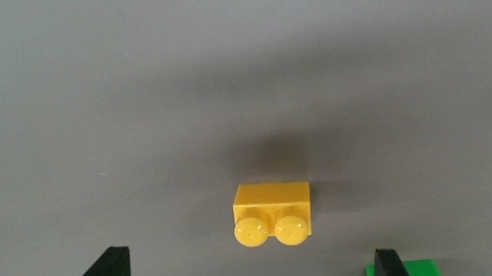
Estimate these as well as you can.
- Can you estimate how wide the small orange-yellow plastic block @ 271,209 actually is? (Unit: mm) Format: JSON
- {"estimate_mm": 59}
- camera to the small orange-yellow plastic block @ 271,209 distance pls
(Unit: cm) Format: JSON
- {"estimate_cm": 32.2}
